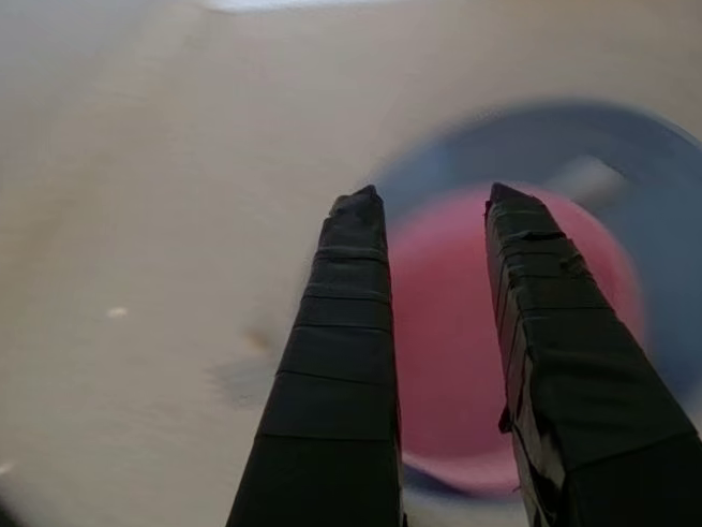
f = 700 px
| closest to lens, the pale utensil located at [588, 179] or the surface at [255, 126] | The pale utensil located at [588, 179]. |
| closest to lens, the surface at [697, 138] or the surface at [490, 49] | The surface at [697, 138]. |
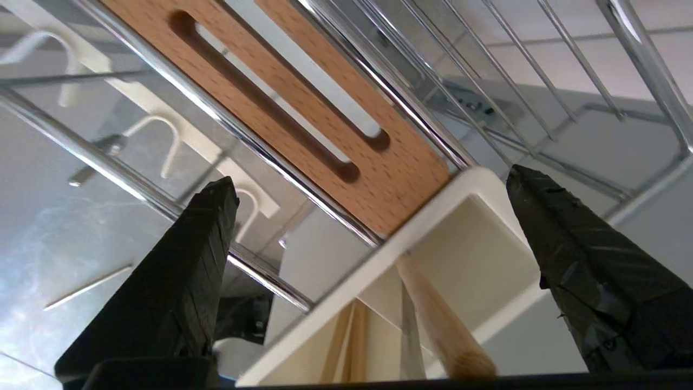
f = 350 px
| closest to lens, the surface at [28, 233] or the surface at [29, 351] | The surface at [28, 233]. |
